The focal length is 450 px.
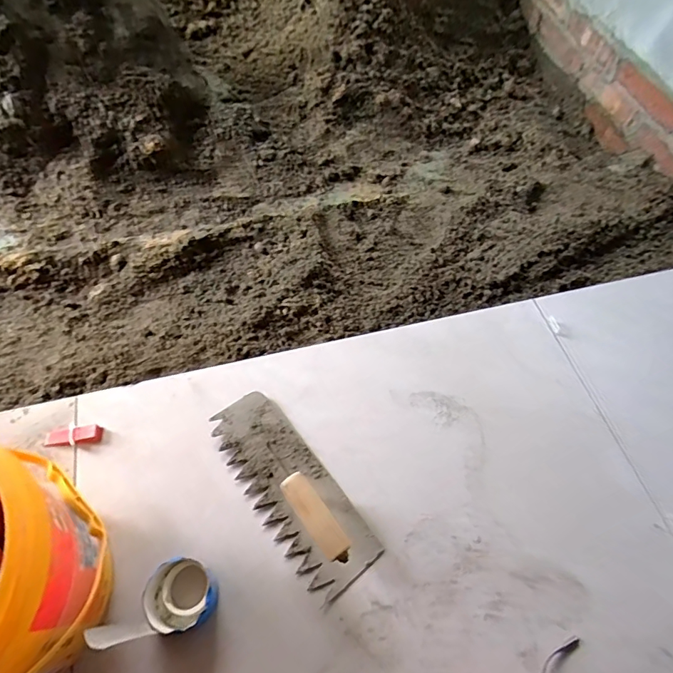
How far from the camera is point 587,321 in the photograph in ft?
2.606

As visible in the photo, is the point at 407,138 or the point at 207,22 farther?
the point at 207,22

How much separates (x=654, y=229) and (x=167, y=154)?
1050 mm

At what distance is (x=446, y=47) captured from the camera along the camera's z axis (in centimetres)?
115.6

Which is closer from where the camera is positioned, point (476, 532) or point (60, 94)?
point (476, 532)

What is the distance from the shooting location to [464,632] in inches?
20.91

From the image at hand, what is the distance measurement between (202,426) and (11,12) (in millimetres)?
886

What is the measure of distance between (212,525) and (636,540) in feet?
1.857

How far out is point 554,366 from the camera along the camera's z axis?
731 mm

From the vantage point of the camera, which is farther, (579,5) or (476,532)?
(579,5)

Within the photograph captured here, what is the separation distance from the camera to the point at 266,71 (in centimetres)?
119.9

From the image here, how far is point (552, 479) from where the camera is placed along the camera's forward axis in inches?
24.93

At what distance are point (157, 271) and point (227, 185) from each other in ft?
0.973

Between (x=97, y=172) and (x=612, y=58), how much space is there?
3.884ft

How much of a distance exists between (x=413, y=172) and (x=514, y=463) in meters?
0.744

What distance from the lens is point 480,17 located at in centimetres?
117.4

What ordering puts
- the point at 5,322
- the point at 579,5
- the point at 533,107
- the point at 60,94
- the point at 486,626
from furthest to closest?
the point at 533,107 → the point at 579,5 → the point at 60,94 → the point at 5,322 → the point at 486,626

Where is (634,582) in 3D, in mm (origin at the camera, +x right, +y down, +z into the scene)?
(381, 315, 571)

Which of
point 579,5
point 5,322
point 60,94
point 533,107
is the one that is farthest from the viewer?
point 533,107

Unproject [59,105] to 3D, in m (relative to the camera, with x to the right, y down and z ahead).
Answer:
(-0.571, -0.476, 0.920)

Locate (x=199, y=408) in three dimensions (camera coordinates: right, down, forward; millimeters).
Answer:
(-199, 105, 649)

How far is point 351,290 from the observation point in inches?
31.21

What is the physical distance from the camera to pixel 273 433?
2.072ft
